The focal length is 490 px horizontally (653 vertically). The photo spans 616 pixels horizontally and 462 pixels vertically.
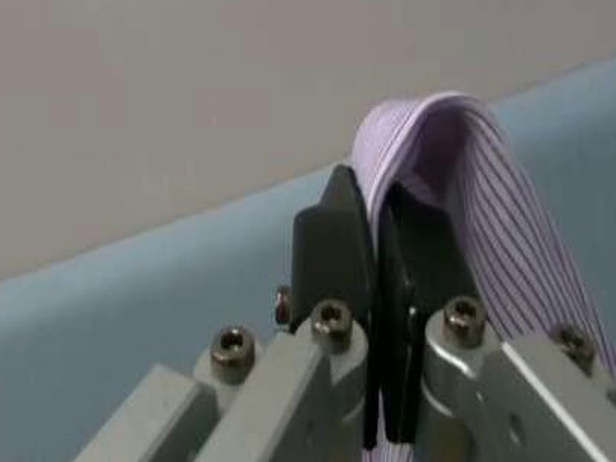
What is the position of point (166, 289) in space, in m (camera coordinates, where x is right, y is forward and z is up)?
(-0.182, 0.645, -0.056)

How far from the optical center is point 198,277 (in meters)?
0.634

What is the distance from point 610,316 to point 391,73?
0.338m

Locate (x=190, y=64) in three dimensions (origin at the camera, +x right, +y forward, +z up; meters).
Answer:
(-0.154, 0.647, 0.165)

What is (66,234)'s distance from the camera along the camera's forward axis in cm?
73.0

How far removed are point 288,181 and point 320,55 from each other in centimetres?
13.0

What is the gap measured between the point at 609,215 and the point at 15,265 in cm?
80.4

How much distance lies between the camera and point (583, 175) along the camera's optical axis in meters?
0.537

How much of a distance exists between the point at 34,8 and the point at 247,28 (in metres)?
0.295

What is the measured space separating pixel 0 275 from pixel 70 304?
180 millimetres

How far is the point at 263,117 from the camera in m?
0.650

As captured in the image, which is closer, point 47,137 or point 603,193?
point 603,193

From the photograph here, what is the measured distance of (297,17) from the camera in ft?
2.017

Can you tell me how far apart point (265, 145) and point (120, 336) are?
272 millimetres

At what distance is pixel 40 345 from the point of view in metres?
0.691

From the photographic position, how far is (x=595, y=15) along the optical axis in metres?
0.566

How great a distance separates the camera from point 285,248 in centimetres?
60.9

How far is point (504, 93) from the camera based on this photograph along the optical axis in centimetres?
60.0

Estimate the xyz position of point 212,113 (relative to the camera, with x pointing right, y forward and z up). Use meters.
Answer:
(-0.127, 0.658, 0.118)
